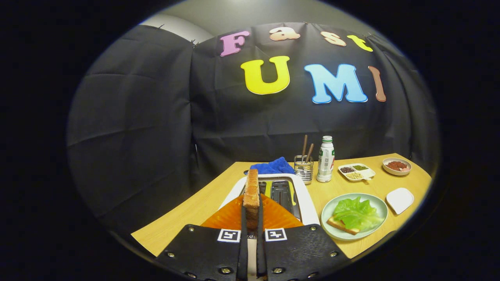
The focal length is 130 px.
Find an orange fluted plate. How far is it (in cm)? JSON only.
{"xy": [234, 217], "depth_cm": 8.9}
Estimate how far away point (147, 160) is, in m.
0.532
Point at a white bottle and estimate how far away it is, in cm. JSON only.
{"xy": [325, 159], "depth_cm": 41.8}
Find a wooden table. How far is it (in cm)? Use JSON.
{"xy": [195, 207], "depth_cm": 33.5}
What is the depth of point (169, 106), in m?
0.666
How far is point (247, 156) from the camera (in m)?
0.809
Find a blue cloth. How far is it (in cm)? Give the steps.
Location: (275, 167)
Opposite edges: (250, 165), (290, 165)
Size in the image = 290 − 250 = 40 px
Actual size ≈ 16.1 cm
Distance = focal length × actual size / size in the image = 130 × 16.1 / 40 = 52.3 cm
